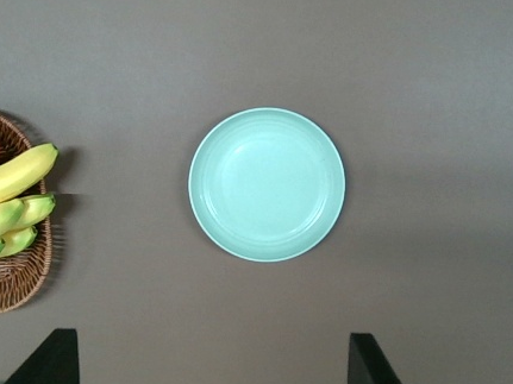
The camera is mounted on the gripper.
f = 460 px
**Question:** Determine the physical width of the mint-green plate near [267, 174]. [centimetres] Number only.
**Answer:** 19.9

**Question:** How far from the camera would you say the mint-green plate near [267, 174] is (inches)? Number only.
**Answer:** 23.9

